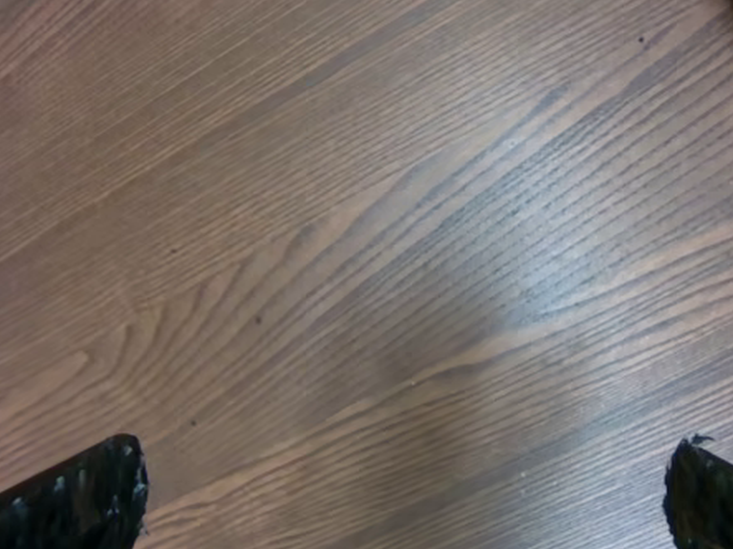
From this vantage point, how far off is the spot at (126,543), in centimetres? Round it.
9 cm.
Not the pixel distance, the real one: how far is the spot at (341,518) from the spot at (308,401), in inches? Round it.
I get 3 in.
